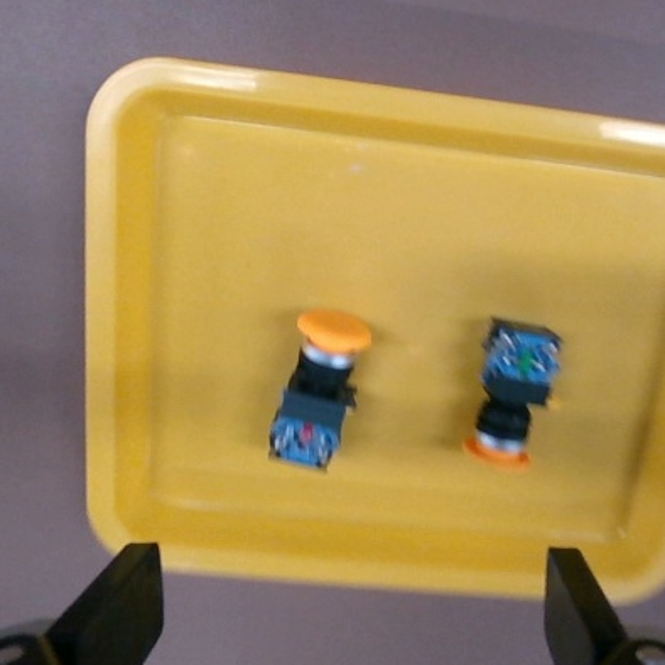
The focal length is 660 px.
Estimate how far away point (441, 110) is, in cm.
30.9
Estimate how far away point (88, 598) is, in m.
0.124
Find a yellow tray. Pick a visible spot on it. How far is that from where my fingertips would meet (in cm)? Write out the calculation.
Where the fingertips would meet: pixel (361, 561), depth ≈ 16.4 cm
Yellow tray: pixel (259, 198), depth ≈ 33.6 cm
Ahead = object depth − fingertip depth = 33.6 − 16.4 = 17.2 cm
Right of the fingertips ≈ -6.4 cm
Down from the fingertips ≈ -12.4 cm
Straight-line distance = √(ahead² + right² + down²) = √(17.2² + (-6.4)² + (-12.4)²) = 22.1 cm
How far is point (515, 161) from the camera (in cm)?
33.7
